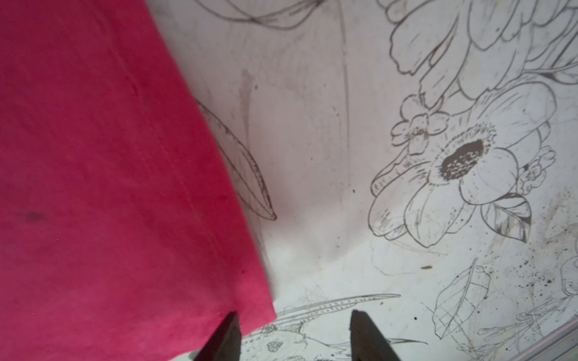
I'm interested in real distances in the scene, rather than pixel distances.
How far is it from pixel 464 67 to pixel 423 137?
0.03 meters

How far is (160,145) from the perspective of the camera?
0.08m

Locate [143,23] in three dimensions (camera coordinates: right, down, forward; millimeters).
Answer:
(-39, -39, 68)

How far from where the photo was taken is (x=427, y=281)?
134 mm

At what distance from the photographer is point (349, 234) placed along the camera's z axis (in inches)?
4.32

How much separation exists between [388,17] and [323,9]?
2.3 cm

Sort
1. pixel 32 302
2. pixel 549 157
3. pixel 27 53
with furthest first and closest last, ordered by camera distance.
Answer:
pixel 549 157, pixel 32 302, pixel 27 53

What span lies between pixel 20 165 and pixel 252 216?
68mm

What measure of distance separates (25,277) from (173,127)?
6.9 cm

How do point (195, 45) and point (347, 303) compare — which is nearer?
point (195, 45)

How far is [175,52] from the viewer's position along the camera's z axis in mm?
73

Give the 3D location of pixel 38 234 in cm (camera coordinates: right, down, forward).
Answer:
(-7.9, 1.6, 7.9)

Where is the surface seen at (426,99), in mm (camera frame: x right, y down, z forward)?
(54, -30, 96)

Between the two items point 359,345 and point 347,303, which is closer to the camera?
point 359,345

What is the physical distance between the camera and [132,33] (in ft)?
0.22

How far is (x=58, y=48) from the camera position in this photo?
0.216ft

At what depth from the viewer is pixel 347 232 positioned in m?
0.11

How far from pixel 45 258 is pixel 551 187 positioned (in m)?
0.23

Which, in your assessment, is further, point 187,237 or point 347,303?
point 347,303

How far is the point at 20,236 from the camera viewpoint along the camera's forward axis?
0.08m

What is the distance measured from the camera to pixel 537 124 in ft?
0.37

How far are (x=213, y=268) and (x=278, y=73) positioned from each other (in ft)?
0.24

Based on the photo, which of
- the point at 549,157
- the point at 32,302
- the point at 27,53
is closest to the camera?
the point at 27,53
